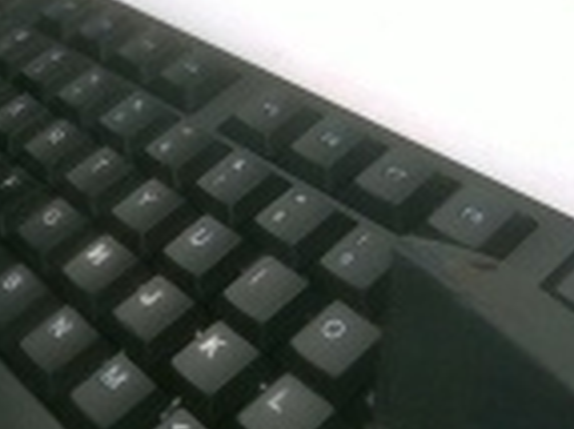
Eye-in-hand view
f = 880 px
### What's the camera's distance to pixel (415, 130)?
24.9 cm

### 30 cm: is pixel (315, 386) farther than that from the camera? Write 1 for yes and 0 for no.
0

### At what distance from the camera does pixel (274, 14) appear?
29.3 cm

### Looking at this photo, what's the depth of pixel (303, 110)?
22.3 cm

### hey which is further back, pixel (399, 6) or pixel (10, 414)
Pixel (399, 6)

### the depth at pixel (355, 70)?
27.0 cm

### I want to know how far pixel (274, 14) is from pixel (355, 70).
4.0 cm

